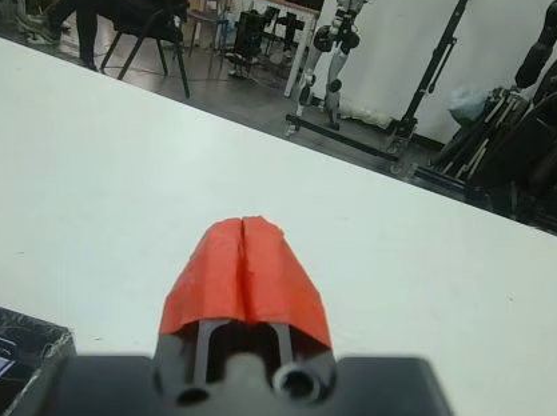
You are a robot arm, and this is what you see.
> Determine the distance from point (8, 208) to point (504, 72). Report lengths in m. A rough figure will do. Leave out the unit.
3.31
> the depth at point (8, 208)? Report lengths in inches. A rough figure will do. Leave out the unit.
12
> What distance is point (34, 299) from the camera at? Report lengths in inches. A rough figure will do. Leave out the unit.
10
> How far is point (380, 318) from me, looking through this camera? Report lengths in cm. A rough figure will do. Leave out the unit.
33
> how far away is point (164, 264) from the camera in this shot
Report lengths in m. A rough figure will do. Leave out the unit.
0.31
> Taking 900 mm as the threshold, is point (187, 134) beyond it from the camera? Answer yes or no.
no
